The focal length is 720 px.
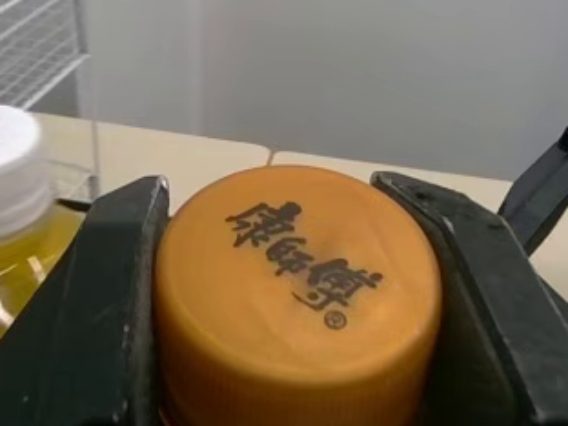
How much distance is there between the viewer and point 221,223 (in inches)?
3.16

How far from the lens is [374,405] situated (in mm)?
70

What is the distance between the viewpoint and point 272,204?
0.083 metres

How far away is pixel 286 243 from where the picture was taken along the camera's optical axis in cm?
7.8

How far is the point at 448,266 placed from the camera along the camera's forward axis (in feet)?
0.249

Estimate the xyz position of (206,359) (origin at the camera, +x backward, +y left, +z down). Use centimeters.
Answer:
(-6.9, 0.7, 1.4)

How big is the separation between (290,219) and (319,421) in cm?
2.2

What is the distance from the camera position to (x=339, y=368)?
0.067m

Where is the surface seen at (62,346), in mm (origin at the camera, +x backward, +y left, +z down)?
(-62, 19, 12)

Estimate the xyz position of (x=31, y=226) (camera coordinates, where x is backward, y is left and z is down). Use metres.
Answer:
(-0.151, 0.054, 0.003)

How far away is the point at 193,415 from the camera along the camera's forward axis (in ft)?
0.244

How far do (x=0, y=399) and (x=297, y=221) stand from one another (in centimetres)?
3.6

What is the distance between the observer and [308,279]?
75 millimetres

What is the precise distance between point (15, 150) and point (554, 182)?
0.146 meters

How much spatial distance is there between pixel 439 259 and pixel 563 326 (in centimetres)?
1.5

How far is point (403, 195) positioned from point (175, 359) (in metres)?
0.034

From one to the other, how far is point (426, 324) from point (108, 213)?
3.6 cm

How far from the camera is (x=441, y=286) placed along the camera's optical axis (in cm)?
7.6
